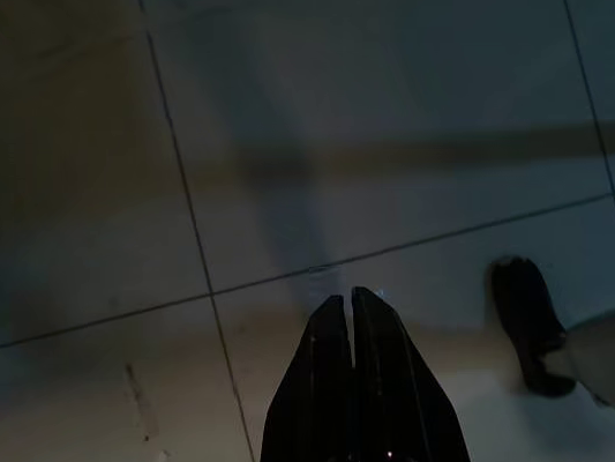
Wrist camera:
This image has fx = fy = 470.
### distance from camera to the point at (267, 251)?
It's roughly 0.649 m from the lens.

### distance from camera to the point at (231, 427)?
It's roughly 0.642 m from the lens.

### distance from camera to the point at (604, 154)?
It's roughly 0.648 m from the lens.

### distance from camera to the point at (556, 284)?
It's roughly 0.638 m from the lens.

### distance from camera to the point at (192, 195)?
It's roughly 0.659 m from the lens.

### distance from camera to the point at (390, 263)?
It's roughly 0.644 m from the lens.

